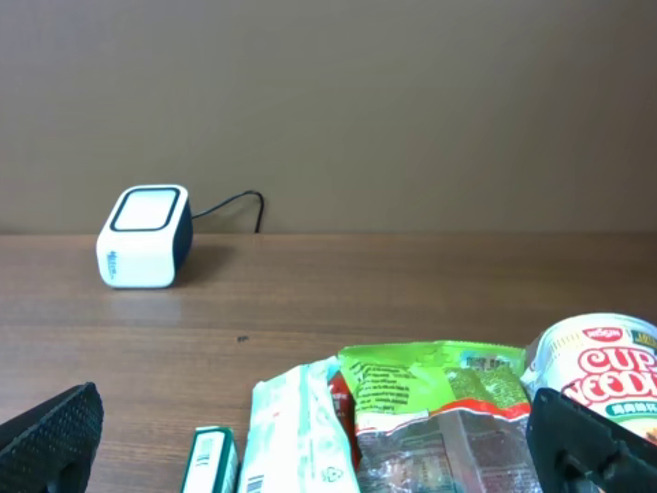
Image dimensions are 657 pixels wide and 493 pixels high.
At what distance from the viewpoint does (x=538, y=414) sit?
0.092m

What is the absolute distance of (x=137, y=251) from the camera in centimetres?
48.4

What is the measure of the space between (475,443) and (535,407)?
7.40 inches

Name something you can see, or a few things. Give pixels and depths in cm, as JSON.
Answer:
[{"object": "green packet", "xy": [435, 390], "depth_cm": 30.4}, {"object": "cup", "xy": [613, 377], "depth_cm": 24.9}, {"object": "scanner", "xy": [144, 237], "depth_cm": 48.7}]

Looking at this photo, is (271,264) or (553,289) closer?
(553,289)

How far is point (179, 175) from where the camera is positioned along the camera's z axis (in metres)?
0.620

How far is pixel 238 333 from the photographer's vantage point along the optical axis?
42.5cm

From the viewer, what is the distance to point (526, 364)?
1.064 feet

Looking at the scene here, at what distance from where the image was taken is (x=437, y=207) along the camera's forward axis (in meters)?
0.620

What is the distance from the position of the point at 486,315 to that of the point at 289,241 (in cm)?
27.9

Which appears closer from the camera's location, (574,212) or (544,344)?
(544,344)

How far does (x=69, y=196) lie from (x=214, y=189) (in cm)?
22.4

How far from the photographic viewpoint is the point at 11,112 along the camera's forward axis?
59.1 cm

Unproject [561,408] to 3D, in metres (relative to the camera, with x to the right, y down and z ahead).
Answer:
(0.044, 0.031, 0.085)

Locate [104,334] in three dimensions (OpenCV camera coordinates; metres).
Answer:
(-0.220, 0.087, 0.427)

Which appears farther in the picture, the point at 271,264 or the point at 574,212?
the point at 574,212

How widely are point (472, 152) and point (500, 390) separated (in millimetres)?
367

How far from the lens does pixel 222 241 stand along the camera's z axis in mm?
617
